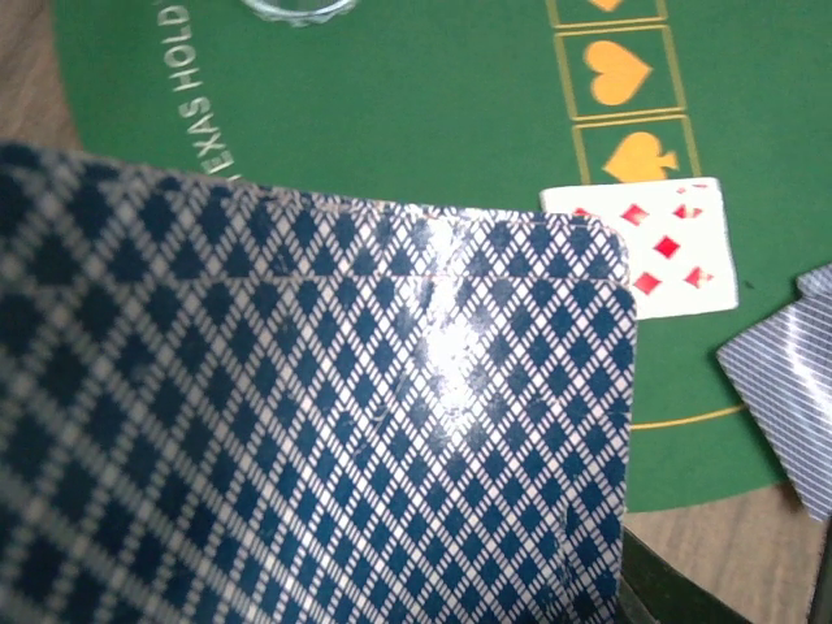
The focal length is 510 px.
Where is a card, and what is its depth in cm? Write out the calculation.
Position in the image: (671, 226)
Endpoints: (633, 184), (646, 317)
Span in pixels = √((646 − 633)² + (317 − 184)²) = 134 px
True span ≈ 6.1 cm
Depth = focal length × true span ÷ span in pixels = 510 × 6.1 ÷ 134 = 23.2 cm
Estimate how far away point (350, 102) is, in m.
0.22
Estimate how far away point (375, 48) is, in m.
0.23
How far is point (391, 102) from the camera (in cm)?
22.3
